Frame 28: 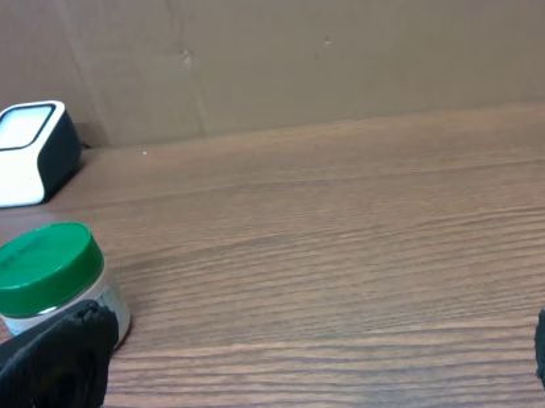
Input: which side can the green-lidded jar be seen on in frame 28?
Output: left
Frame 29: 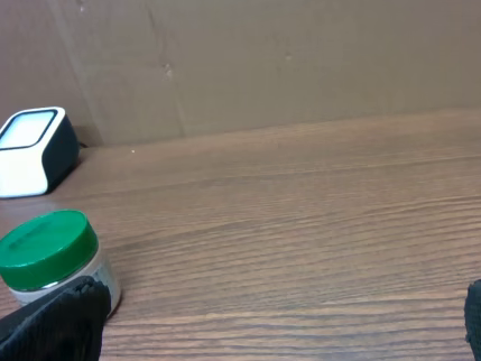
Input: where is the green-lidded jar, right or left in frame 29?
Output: left
